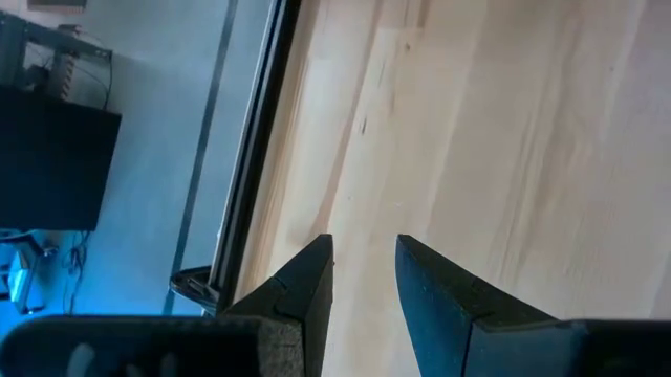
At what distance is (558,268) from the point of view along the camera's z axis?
0.700 feet

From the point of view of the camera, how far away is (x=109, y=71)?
250.4cm

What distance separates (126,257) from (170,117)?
95.8 cm

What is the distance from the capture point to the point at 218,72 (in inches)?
70.95

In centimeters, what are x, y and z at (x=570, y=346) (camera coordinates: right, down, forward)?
(2.7, 1.8, 3.9)

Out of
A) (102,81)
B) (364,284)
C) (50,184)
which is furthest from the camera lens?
(102,81)

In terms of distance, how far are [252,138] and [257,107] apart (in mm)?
33

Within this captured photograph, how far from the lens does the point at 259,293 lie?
0.066m

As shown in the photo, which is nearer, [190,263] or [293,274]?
[293,274]

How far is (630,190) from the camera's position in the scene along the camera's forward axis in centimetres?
19.7

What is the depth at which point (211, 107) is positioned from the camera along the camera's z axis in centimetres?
181.8

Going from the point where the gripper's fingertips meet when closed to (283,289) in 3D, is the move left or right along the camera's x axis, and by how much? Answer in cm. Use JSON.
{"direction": "left", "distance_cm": 2.1}

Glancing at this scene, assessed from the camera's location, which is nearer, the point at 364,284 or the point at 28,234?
the point at 364,284

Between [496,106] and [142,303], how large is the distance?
2366 mm

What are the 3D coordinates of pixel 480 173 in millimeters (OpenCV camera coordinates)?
(102, -13, 242)

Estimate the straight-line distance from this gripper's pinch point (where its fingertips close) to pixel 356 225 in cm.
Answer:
18.5

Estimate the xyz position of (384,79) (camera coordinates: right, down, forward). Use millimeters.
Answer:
(39, -96, 288)

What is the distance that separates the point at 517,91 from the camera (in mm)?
233

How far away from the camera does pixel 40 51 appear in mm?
2383

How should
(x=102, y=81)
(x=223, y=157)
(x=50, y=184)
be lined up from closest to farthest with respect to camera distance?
(x=223, y=157) < (x=50, y=184) < (x=102, y=81)

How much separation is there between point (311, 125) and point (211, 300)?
8.23 inches

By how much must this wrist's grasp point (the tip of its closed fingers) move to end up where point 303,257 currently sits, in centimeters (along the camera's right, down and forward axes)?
(-1.9, -0.2, -2.4)

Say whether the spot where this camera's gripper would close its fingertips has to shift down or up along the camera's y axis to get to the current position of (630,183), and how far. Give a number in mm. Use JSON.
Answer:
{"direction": "up", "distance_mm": 24}

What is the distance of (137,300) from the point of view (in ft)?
6.837

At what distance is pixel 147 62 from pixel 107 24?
76.2 cm

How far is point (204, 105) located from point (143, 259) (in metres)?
1.038

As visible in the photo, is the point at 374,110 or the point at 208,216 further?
the point at 208,216
